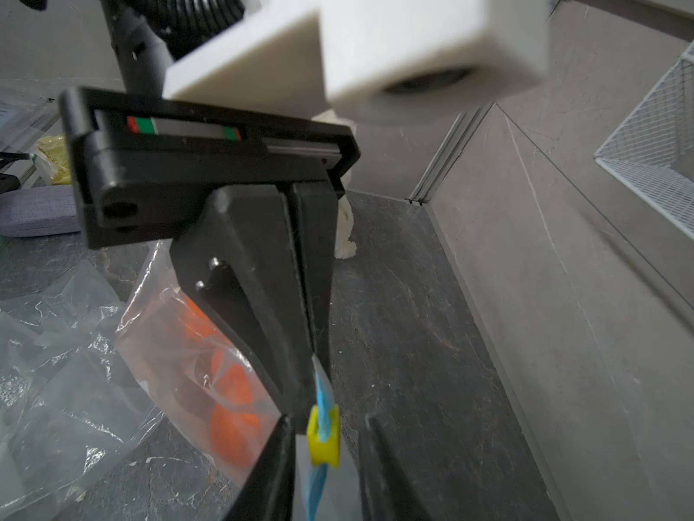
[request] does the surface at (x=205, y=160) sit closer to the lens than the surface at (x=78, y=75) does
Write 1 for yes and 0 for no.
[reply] 1
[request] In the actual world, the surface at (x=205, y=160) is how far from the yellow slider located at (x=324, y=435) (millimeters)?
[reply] 81 mm
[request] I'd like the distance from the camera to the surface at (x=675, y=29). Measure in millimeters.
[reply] 355 mm
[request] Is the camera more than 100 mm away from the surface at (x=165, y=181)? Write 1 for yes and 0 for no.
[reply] 0
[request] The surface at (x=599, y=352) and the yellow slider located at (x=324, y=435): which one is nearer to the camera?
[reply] the yellow slider located at (x=324, y=435)
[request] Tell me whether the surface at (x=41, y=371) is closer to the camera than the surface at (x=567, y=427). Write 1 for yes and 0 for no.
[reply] 1
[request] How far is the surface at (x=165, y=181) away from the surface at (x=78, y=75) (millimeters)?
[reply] 665 mm
